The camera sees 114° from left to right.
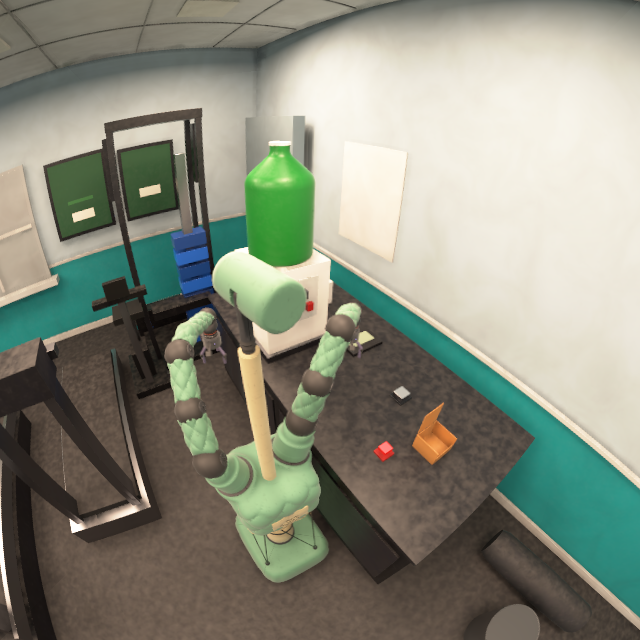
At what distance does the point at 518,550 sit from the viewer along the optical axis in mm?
1361

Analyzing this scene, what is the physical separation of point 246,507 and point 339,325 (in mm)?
726

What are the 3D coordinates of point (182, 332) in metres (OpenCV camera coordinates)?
(-0.472, 0.043, 1.032)

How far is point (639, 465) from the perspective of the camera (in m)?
0.964

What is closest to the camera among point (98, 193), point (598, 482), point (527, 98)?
point (527, 98)

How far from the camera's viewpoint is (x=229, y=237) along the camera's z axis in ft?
12.939

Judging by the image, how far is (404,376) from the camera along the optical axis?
70.15 inches

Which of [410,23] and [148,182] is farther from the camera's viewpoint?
[148,182]

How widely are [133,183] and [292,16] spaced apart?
7.579 ft

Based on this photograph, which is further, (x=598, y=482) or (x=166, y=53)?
(x=166, y=53)

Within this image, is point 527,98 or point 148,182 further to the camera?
point 148,182

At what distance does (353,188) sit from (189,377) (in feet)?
6.419

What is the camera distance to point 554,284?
1296 mm

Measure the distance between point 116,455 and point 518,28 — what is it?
3.499m

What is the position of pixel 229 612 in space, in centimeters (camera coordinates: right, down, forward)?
(-53.3, 172.4, 127.9)

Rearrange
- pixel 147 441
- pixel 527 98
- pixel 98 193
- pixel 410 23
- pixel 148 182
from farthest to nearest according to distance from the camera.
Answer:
1. pixel 148 182
2. pixel 98 193
3. pixel 147 441
4. pixel 410 23
5. pixel 527 98

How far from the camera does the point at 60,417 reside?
41.24 inches

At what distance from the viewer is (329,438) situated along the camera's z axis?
143.3 cm

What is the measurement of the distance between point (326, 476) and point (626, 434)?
1.614 meters

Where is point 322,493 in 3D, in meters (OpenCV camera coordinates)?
(0.014, 0.949, 1.581)

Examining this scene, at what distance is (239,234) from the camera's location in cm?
400.4

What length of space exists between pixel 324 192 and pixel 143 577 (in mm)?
3284

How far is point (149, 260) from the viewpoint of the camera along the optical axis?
345.9cm
